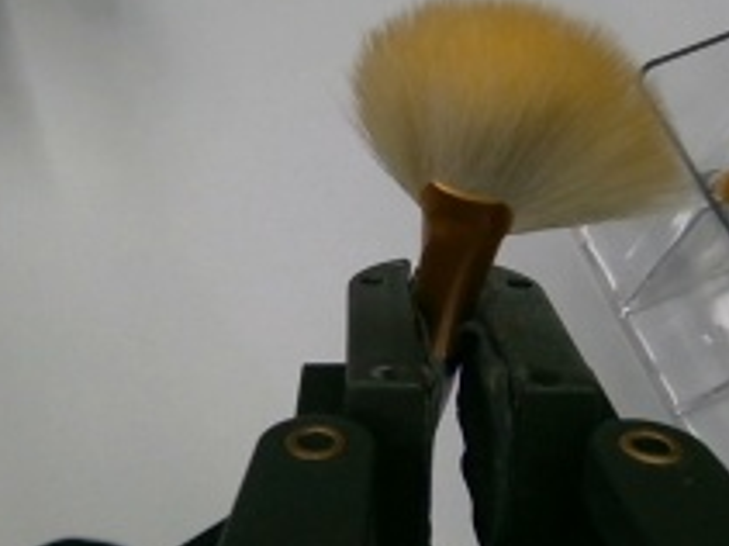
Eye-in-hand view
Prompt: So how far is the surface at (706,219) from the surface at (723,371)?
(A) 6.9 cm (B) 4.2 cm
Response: A

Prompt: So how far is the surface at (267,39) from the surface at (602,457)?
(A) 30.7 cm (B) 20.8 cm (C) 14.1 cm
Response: A

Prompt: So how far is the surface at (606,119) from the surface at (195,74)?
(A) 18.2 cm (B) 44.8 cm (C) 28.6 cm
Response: C

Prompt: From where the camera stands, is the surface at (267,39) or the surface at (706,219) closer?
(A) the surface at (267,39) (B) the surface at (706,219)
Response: B

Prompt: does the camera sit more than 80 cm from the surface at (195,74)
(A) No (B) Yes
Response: A

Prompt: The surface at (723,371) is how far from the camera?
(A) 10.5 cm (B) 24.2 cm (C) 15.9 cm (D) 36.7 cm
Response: B

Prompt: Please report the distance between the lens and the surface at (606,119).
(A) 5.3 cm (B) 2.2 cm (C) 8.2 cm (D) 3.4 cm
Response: C

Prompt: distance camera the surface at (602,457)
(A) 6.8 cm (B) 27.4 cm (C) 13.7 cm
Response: A

